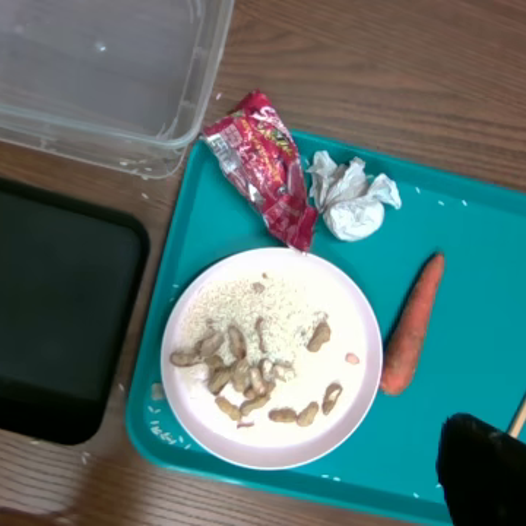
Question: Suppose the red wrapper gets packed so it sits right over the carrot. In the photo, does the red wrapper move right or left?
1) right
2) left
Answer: 1

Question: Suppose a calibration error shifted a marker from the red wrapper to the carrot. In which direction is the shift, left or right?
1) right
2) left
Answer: 1

